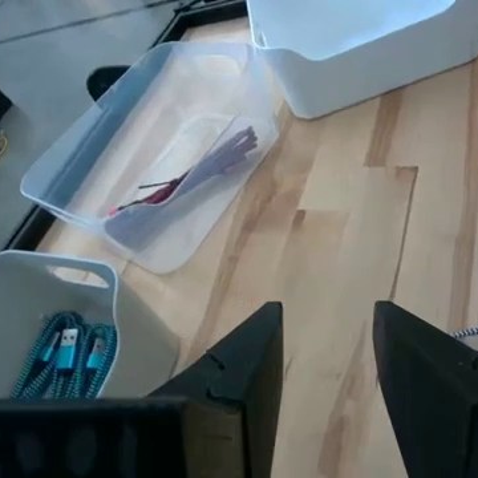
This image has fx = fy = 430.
Is the white bin at pixel [357, 60] less than 100 mm away from the gripper tips or not? Yes or no?
no

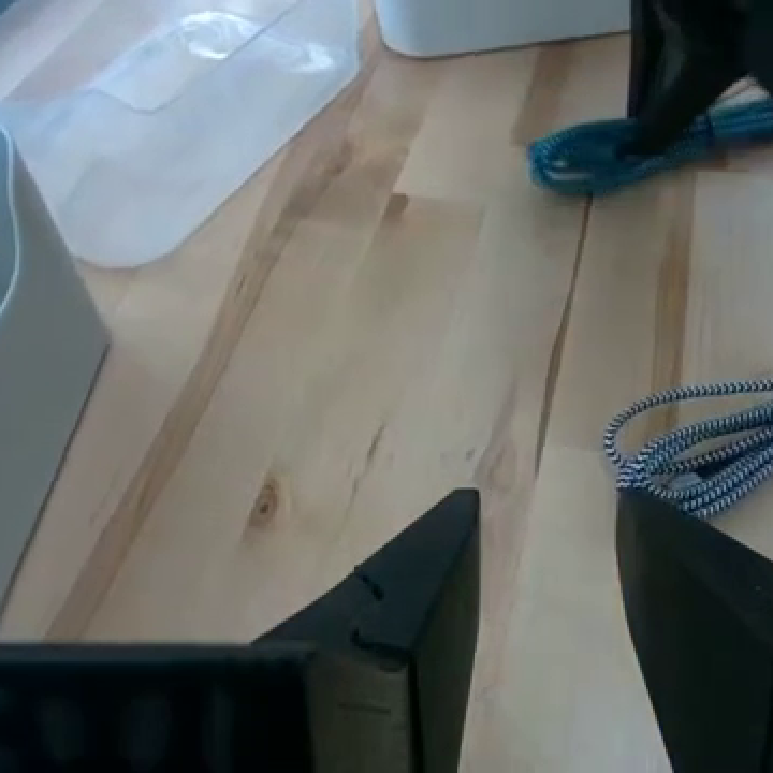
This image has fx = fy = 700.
Is the white bin at pixel [170, 86] less than 150 mm away from the gripper tips or not? Yes or no?
no

